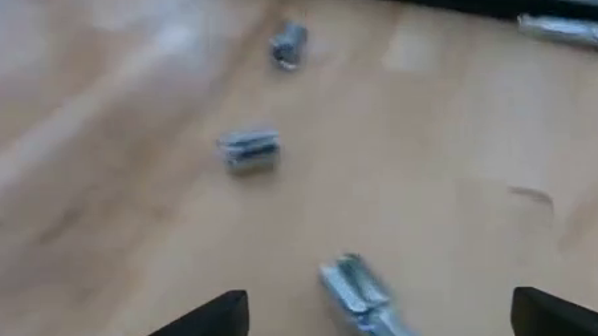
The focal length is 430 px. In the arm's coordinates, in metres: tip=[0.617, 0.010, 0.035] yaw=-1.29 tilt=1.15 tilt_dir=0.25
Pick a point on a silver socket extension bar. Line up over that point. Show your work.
Silver socket extension bar: pixel (358, 291)
Going straight down, the gripper lands at: (373, 332)
Error right in the picture ≈ -0.005 m
Error up in the picture ≈ 0.012 m
Picture right, in the arm's axes = (cos(yaw), sin(yaw)) = (cos(-1.29), sin(-1.29)) = (0.277, -0.961)
Picture up, in the arm's axes = (-sin(yaw), cos(yaw)) = (0.961, 0.277)
Move = error right × picture right + error up × picture up = -0.005 × (0.277, -0.961) + 0.012 × (0.961, 0.277) = (0.010, 0.008) m
Target = tip + move = (0.617, 0.010) + (0.010, 0.008) = (0.627, 0.018) m
Length of the move = √(0.010² + 0.008²) = 0.013 m
Lined up before moving (within 0.02 m)? 0.013 < 0.02, so yes
